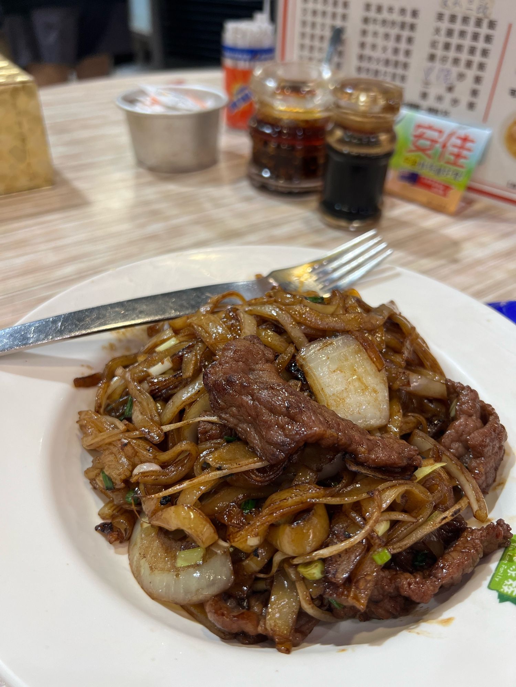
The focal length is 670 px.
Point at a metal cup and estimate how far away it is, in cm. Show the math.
Pixel: (175, 131)
Endpoints: (131, 134), (218, 128)
Size in the image = sqrt((218 - 131)^2 + (134 - 128)^2) = 87 px
Physical size: about 7.4 cm
Depth = focal length * physical size / size in the image = 670 * 7.4 / 87 = 57.0 cm
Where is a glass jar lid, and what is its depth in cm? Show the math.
Pixel: (292, 87)
Endpoints: (250, 81), (331, 94)
Size in the image = sqrt((331 - 250)^2 + (94 - 81)^2) = 82 px
Physical size: about 6.4 cm
Depth = focal length * physical size / size in the image = 670 * 6.4 / 82 = 52.3 cm
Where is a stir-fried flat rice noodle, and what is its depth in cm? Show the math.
Pixel: (302, 487)
Endpoints: (82, 439), (488, 487)
Size in the image = sqrt((488 - 82)^2 + (487 - 439)^2) = 409 px
Physical size: about 19.7 cm
Depth = focal length * physical size / size in the image = 670 * 19.7 / 409 = 32.3 cm
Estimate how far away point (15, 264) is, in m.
0.46
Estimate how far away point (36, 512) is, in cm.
30.5
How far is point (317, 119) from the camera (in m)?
0.52
